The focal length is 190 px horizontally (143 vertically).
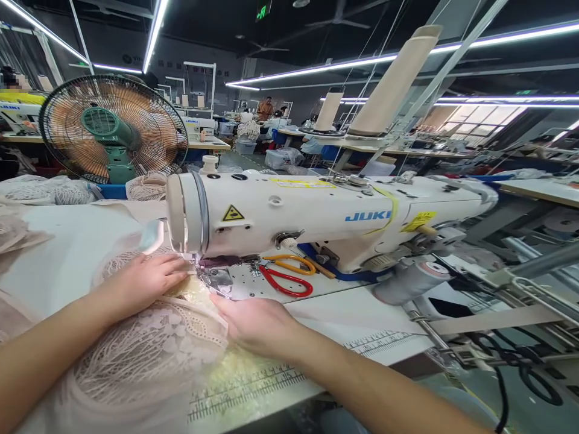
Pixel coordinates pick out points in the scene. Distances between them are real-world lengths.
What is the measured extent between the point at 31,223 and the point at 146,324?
399 millimetres

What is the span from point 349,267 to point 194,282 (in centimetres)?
27.6

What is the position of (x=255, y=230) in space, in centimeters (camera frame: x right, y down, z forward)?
(-3.3, 1.7, 18.5)

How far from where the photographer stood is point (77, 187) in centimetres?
41.3

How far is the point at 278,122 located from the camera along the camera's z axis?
429.9 cm

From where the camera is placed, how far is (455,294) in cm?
46.7

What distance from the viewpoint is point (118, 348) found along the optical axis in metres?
0.161

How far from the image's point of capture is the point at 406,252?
16.31 inches

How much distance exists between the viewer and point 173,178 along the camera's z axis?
15.4 cm

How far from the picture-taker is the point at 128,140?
0.504 metres

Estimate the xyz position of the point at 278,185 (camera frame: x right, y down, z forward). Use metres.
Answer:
(-0.014, -0.047, 0.218)

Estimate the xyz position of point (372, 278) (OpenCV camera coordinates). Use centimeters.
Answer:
(15.3, 16.3, 45.8)

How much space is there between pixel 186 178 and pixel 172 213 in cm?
4.7

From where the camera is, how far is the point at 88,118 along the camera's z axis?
0.366 meters

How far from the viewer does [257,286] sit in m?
0.337

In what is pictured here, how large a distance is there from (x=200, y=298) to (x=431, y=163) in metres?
4.997
